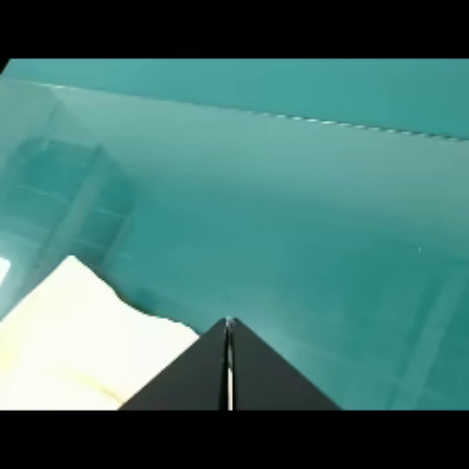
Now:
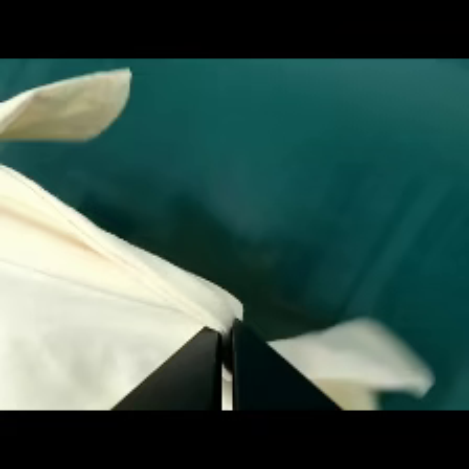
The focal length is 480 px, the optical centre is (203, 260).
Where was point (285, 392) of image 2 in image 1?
on the gripper
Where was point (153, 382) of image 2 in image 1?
on the gripper
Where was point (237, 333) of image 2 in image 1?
on the gripper
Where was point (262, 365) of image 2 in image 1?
on the gripper
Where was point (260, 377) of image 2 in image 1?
on the gripper
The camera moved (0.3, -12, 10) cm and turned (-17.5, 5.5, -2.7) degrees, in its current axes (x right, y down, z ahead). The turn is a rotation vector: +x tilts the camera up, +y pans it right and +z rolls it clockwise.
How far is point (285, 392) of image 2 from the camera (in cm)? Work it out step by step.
In image 1: it moves with the camera, so can't triangulate
Depth by eye ≈ 11.2 cm
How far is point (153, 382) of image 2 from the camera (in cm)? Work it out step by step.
In image 1: it moves with the camera, so can't triangulate
Depth by eye ≈ 11.6 cm
